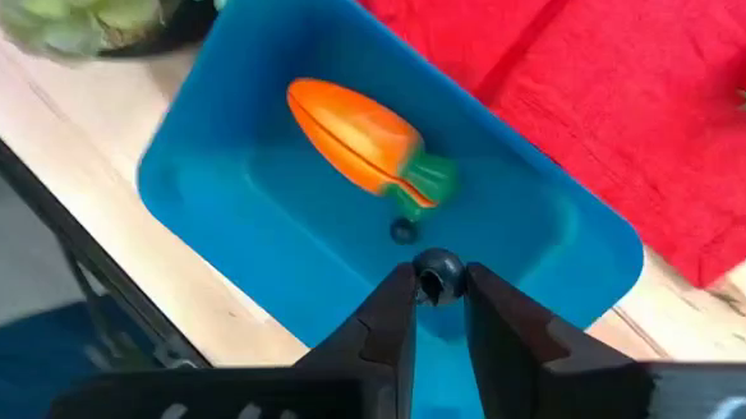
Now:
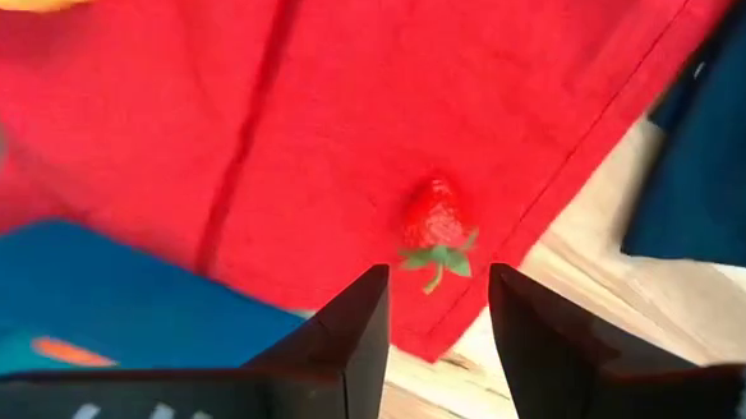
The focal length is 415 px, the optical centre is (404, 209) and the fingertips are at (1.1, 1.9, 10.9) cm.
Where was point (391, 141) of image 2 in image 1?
out of view
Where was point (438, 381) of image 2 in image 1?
[698, 328]
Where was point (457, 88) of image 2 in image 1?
out of view
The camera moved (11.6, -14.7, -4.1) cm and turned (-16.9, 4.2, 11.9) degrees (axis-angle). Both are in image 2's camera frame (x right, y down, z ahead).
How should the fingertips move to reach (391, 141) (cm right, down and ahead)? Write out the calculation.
Match in image 1: out of view, so can't triangulate
Depth by eye ≈ 18.7 cm
Right of the camera = (x − centre x) × depth ÷ focal length = (391 − 404) × 18.7 ÷ 415 = -0.6 cm
Down from the camera = (y − centre y) × depth ÷ focal length = (141 − 209) × 18.7 ÷ 415 = -3.1 cm
Offset = (right, down, depth) − fingertips = (-0.6, -3.1, 18.7) − (1.1, 1.9, 10.9) = (-1.7, -5.0, 7.8) cm
Is that point where the fingertips would close? no
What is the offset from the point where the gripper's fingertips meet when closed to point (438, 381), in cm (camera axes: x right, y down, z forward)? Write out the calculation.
Match in image 1: (698, 328)
Lens distortion: small
With the camera's turn undone = (698, 328) rotated by (16.9, -4.2, -11.9) degrees = (654, 145)
Disparity in y = 145 − 381 = -236 px
Pixels from centre = 145 − 209 = -64 px
Depth = (focal length × move down − pixels from centre × move ahead) ÷ disparity = (415 × (-14.7) − (-64) × (-4.1)) ÷ (-236) = (-6100.5 − 262.4) ÷ (-236) = -6362.9 ÷ (-236) = 27.0 cm
Right of the camera = (x − centre x) × depth ÷ focal length = (438 − 404) × 27.0 ÷ 415 = 2.2 cm
Down from the camera = (y − centre y) × depth ÷ focal length = (381 − 209) × 27.0 ÷ 415 = 11.2 cm
Offset = (right, down, depth) − fingertips = (2.2, 11.2, 27.0) − (1.1, 1.9, 10.9) = (1.1, 9.3, 16.1) cm
Is that point where the fingertips would close? no
